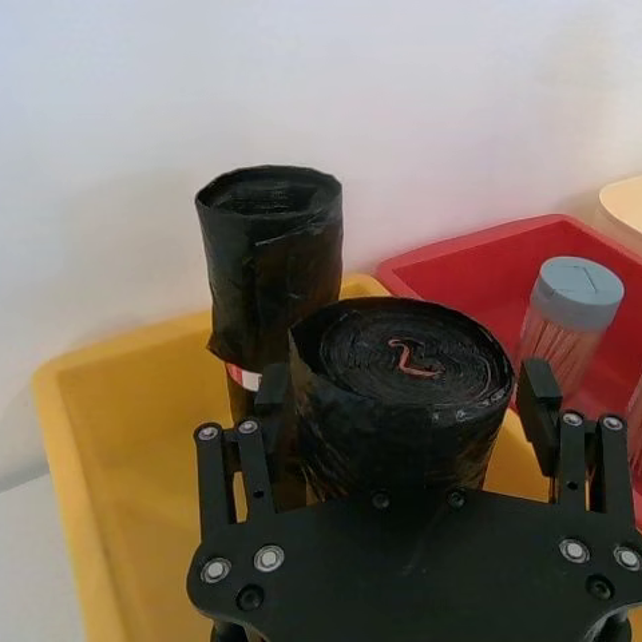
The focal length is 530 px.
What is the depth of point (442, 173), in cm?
33.9
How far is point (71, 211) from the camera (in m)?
0.219
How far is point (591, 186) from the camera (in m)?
0.457
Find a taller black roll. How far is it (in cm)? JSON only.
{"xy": [268, 253], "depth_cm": 16.9}
